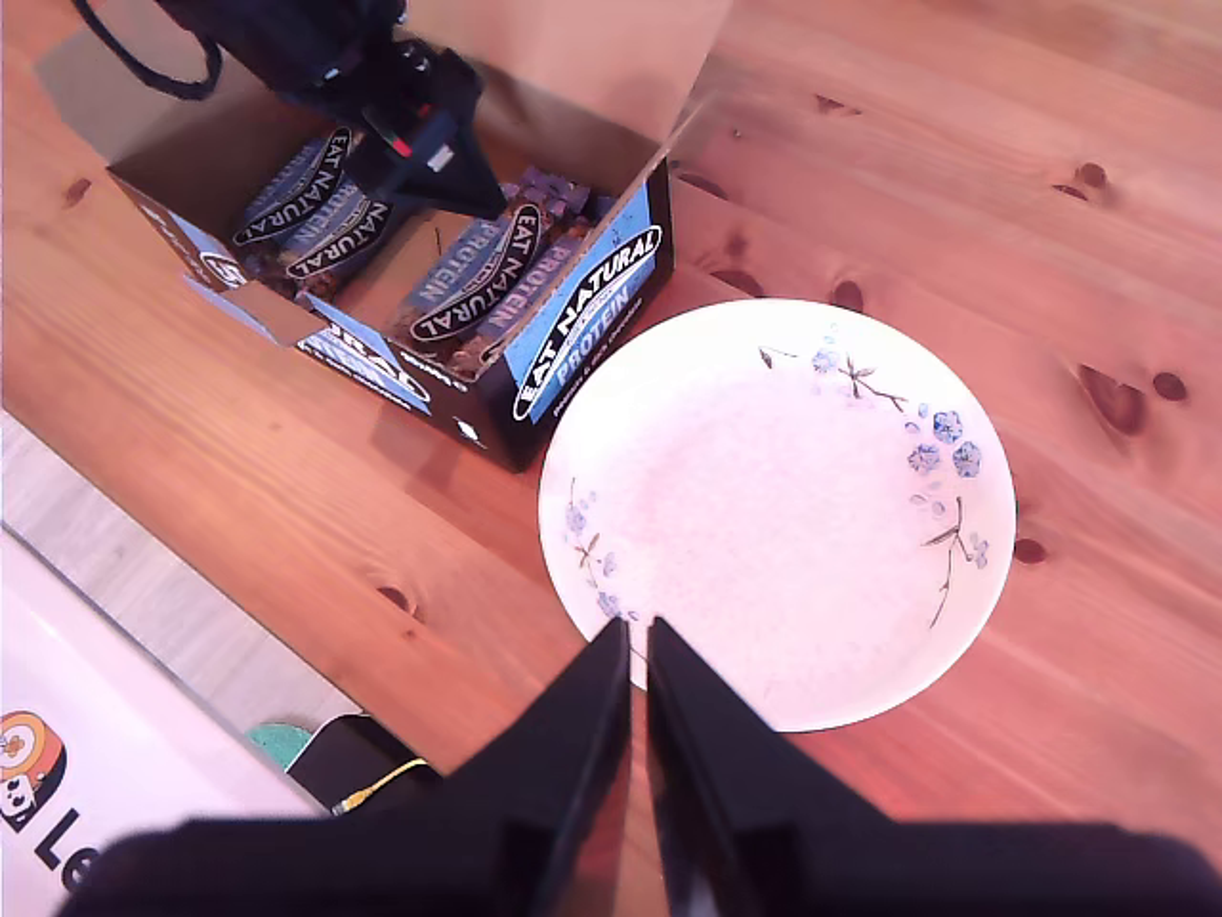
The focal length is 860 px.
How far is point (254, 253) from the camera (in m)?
0.470
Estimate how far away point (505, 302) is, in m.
0.426
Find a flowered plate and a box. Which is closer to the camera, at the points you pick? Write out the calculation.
Flowered plate: pixel (774, 476), depth ≈ 39.1 cm
Box: pixel (188, 161), depth ≈ 46.7 cm
Compare the depths: 39.1 < 46.7
Closer to the camera: flowered plate
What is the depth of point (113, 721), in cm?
36.2
